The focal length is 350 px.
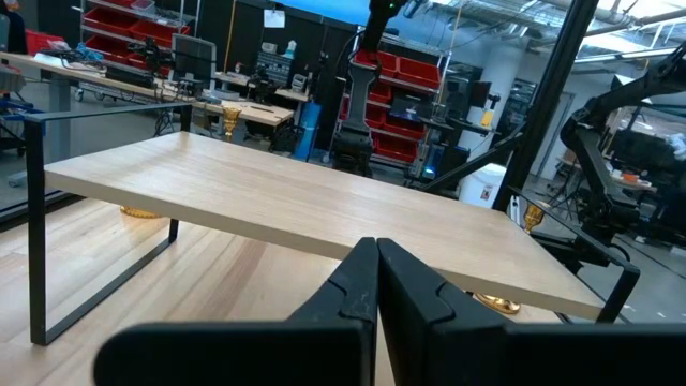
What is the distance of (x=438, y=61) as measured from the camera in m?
3.903

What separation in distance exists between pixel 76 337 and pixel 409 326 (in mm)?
329

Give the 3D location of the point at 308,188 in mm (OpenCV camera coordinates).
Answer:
(-35, -8, 325)

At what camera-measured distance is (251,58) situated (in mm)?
3880

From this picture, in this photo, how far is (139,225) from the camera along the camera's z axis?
46.9 cm

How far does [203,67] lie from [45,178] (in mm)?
2119

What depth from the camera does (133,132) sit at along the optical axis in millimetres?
3526

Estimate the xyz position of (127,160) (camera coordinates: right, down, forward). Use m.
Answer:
(-0.176, -0.029, 0.277)

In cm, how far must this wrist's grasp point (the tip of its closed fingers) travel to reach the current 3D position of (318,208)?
17.7

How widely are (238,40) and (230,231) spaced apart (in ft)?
13.644

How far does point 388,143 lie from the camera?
14.450 ft

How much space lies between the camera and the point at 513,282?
239 mm

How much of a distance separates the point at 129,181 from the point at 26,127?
0.064 metres

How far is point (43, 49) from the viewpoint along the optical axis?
7.062 feet

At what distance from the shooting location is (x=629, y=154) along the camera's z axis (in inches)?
143.16

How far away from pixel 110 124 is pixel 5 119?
3.848ft

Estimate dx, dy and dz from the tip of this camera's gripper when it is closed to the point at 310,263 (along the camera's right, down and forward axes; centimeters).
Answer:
(-6.0, 7.5, 37.7)

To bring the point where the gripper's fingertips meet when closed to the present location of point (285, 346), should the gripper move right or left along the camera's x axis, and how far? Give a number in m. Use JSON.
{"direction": "left", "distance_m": 0.016}

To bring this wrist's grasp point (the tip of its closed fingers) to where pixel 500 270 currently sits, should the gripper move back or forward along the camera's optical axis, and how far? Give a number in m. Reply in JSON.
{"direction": "forward", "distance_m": 0.143}

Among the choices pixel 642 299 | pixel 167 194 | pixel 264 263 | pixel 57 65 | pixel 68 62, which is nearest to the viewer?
pixel 167 194

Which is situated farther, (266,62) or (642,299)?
(266,62)

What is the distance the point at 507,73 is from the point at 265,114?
2.820 m

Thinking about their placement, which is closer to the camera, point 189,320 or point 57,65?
point 189,320

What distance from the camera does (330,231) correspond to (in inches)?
9.73

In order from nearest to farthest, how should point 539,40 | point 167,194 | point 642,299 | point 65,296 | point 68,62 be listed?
point 167,194
point 65,296
point 68,62
point 642,299
point 539,40

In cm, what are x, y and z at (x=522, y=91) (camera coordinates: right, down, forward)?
(192.4, -113.9, 375.4)

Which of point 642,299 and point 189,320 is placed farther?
point 642,299
